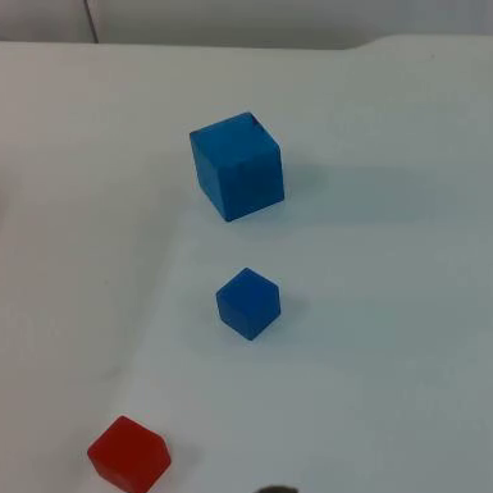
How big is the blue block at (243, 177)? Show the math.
True size ≈ 6.7 cm
Opposite edges: (221, 120), (256, 210)
Size in pixels = sqrt((256 - 221)^2 + (210 - 120)^2) = 97 px
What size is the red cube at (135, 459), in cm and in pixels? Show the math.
True size ≈ 3.7 cm
Opposite edges: (104, 433), (157, 478)
Size in pixels = sqrt((157 - 104)^2 + (478 - 433)^2) = 70 px
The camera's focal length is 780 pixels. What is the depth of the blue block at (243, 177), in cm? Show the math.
Distance from the camera = focal length * true size / size in pixels = 780 * 6.7 / 97 = 53.9 cm
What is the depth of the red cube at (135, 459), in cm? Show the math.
Distance from the camera = focal length * true size / size in pixels = 780 * 3.7 / 70 = 41.2 cm
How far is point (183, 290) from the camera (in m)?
0.527
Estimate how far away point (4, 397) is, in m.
0.473
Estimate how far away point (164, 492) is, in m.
0.429
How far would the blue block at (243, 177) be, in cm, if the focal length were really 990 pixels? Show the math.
Distance from the camera = focal length * true size / size in pixels = 990 * 6.7 / 97 = 68.4 cm
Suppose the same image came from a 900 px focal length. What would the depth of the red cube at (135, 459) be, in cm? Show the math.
Distance from the camera = focal length * true size / size in pixels = 900 * 3.7 / 70 = 47.6 cm
